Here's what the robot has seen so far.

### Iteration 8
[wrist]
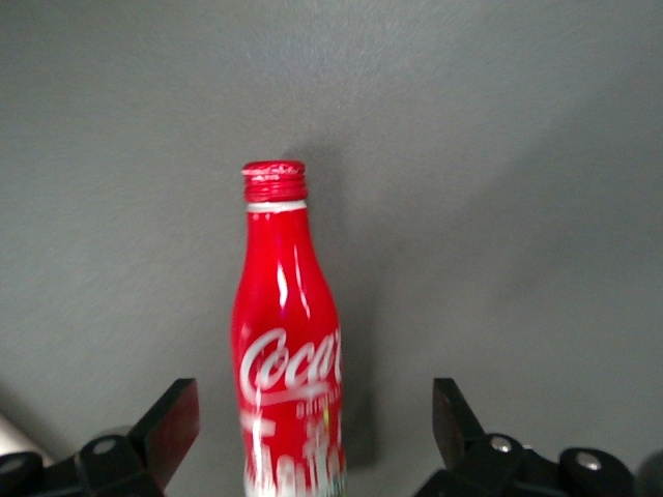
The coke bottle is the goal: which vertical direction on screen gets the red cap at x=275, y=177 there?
down


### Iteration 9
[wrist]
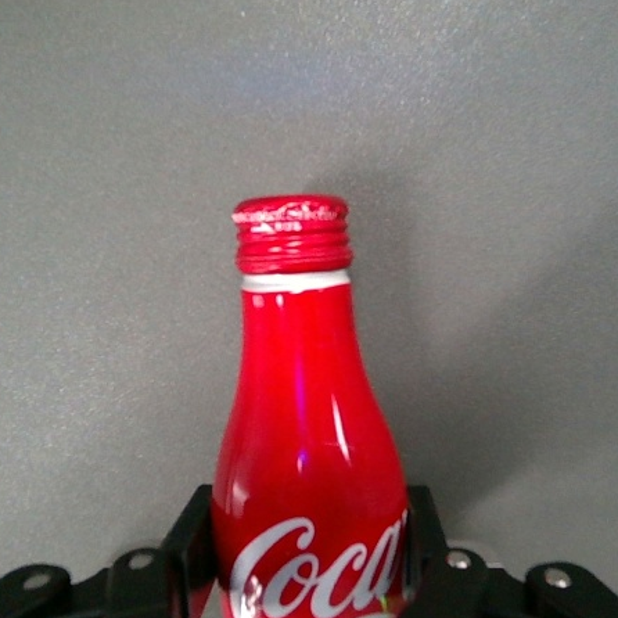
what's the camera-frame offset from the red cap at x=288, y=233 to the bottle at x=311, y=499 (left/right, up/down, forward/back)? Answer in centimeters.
0.5 cm right, 5.6 cm down and 0.1 cm back

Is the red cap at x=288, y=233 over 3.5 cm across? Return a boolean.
false


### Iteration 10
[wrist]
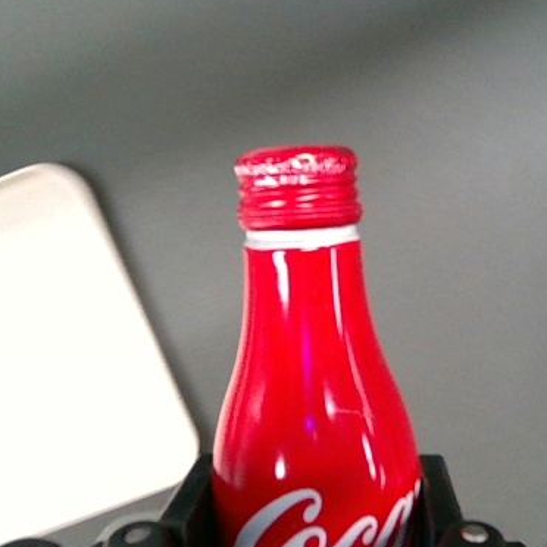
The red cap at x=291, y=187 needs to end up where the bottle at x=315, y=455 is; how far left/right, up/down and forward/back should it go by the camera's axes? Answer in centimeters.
0.5 cm right, 5.3 cm down and 0.1 cm forward

